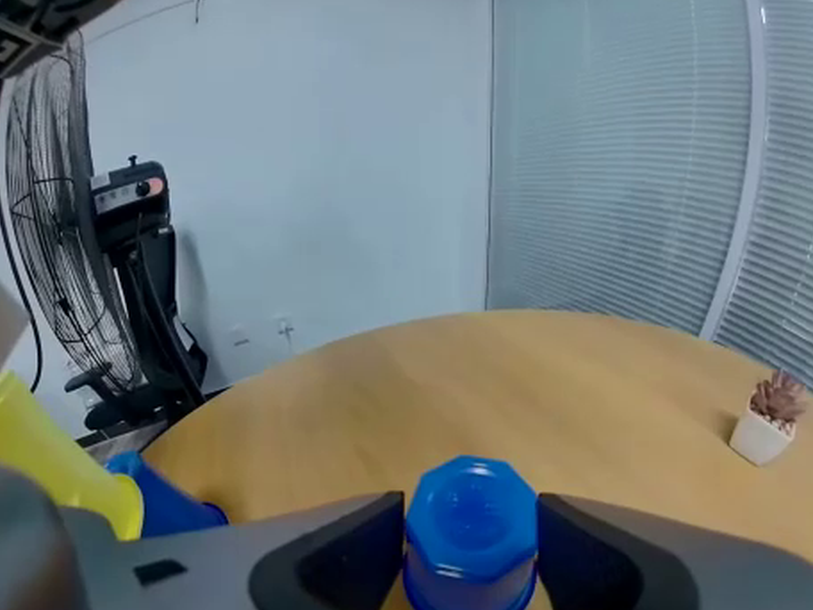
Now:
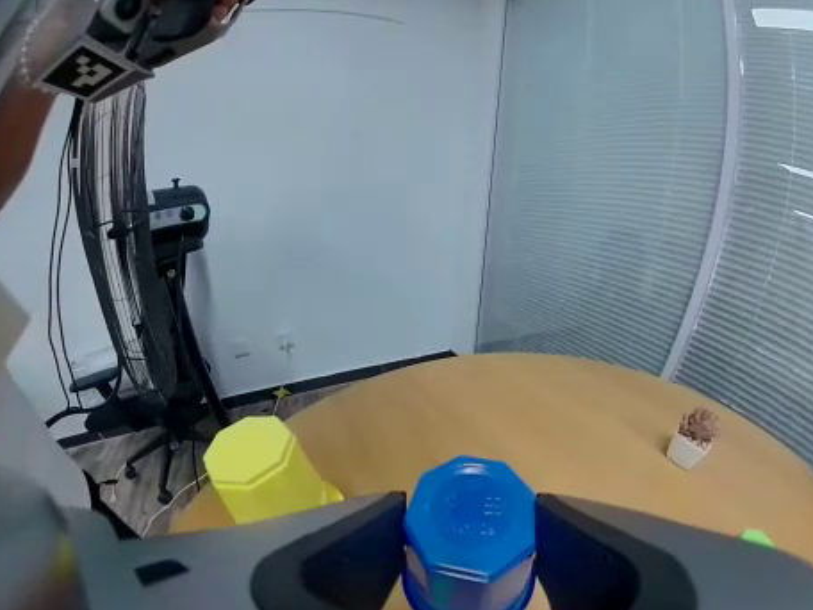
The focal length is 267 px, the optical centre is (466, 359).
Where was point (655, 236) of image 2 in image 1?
[680, 188]
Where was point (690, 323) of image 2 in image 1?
[727, 290]
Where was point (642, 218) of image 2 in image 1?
[664, 169]
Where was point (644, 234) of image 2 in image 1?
[668, 187]
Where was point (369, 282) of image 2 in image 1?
[367, 262]
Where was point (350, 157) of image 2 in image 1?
[340, 130]
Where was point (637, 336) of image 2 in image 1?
[663, 307]
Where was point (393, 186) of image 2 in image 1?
[387, 157]
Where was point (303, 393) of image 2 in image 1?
hidden
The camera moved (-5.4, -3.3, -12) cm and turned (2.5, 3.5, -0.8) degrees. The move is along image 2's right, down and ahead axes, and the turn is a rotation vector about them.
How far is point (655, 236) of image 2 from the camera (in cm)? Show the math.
Same point in image 1: (680, 188)
Lens distortion: too large to triangulate
Depth ≈ 70.0 cm
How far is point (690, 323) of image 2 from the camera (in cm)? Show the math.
Same point in image 1: (727, 290)
Lens distortion: too large to triangulate
Depth ≈ 66.4 cm
